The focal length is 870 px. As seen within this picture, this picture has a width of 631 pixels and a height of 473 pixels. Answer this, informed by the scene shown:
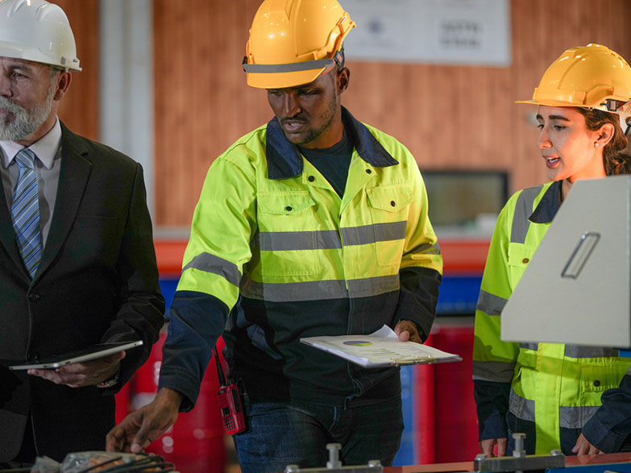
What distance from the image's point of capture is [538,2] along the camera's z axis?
8.42 m

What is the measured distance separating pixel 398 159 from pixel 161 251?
1.45m

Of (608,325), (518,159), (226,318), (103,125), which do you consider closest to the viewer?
(608,325)

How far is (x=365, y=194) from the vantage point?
192cm

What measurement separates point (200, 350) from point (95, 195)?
1.81 feet

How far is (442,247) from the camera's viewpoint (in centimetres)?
342

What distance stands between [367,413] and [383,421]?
2.1 inches

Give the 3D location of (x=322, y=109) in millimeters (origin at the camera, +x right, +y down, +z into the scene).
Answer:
(15, -272, 1873)

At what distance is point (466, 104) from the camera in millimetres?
8188

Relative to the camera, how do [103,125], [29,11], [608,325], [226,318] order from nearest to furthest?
[608,325]
[226,318]
[29,11]
[103,125]

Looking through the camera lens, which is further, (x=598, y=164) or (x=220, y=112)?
(x=220, y=112)

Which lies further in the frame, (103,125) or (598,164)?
(103,125)

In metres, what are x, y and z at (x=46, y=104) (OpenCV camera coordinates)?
(-0.63, -0.31, 2.01)

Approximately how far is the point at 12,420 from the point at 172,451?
1.40m

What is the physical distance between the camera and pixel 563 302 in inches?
45.9

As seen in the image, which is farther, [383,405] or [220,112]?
[220,112]

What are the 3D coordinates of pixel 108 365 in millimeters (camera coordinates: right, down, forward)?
(-439, 274, 1823)

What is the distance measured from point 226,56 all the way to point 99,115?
1241 mm

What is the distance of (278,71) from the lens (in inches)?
72.4

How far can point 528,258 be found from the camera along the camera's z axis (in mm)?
2025

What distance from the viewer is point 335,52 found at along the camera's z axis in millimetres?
1925

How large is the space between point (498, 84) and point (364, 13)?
1484 millimetres

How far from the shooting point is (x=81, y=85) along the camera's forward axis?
7.14 m
